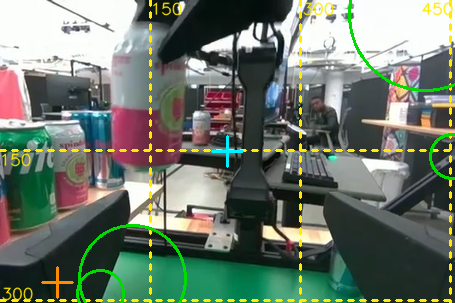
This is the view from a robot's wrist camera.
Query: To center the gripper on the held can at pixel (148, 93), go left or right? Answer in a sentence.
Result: The held can at pixel (148, 93) is positioned to the gripper's left.
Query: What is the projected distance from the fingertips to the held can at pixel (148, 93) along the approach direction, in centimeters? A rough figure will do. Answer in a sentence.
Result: The approach-axis offset between the TCP and the held can at pixel (148, 93) is 12 cm.
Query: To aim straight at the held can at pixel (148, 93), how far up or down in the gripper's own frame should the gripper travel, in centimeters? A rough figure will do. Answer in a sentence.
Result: In the end effector's frame, the held can at pixel (148, 93)'s up/down displacement from the approach line is 3 cm up.
